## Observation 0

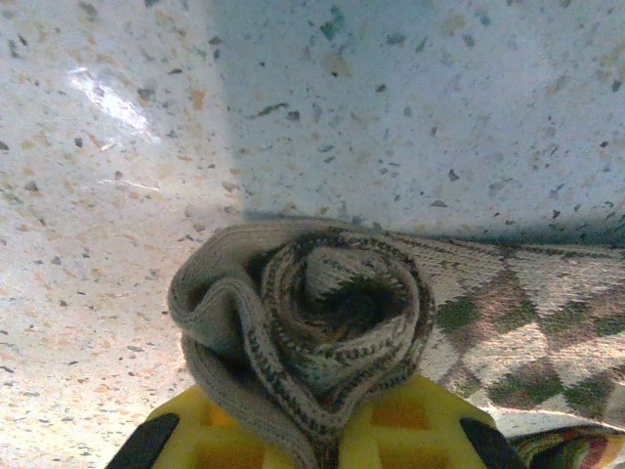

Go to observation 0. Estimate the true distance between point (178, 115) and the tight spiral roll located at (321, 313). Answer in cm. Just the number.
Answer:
4.8
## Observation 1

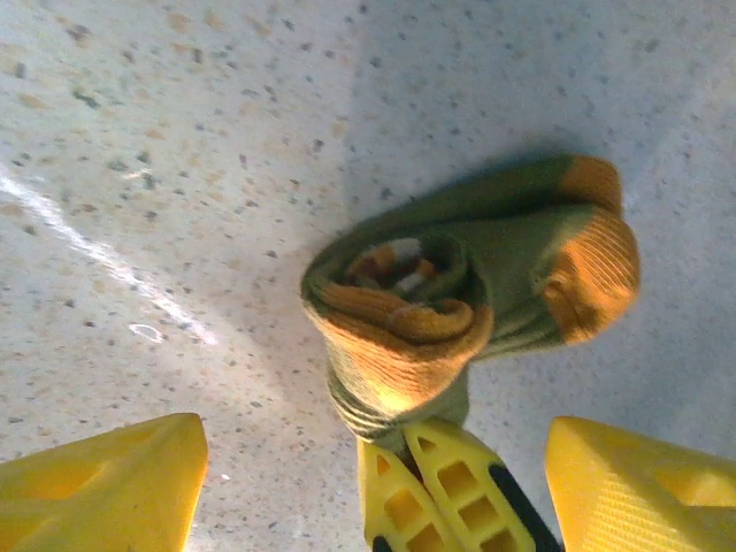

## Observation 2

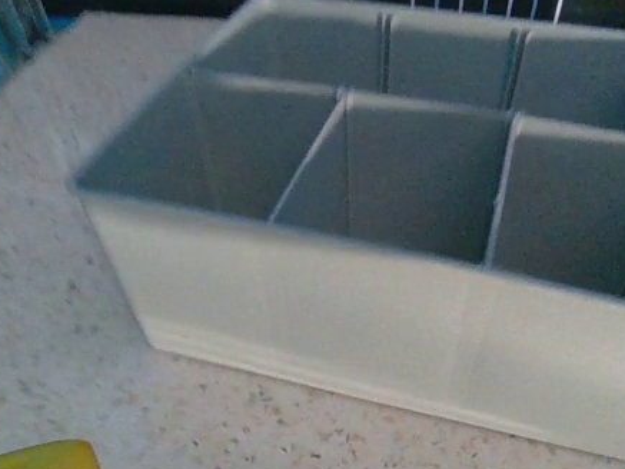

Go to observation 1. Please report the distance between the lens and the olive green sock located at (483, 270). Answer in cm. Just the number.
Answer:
14.8
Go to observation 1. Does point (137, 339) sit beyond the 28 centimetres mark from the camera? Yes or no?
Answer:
No.
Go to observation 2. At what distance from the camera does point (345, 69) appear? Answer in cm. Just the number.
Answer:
27.3
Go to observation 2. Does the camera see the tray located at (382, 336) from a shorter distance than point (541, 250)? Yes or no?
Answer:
Yes.
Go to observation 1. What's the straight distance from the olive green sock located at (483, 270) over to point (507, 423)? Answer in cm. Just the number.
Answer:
14.8
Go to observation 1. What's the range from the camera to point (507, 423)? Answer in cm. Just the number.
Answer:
25.9
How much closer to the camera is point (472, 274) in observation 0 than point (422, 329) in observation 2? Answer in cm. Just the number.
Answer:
6.5
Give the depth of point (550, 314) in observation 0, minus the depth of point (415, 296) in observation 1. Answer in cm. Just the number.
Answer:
-3.5
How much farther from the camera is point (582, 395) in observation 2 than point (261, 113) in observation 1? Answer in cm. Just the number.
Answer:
4.1
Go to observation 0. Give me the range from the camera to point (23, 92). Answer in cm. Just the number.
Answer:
6.2
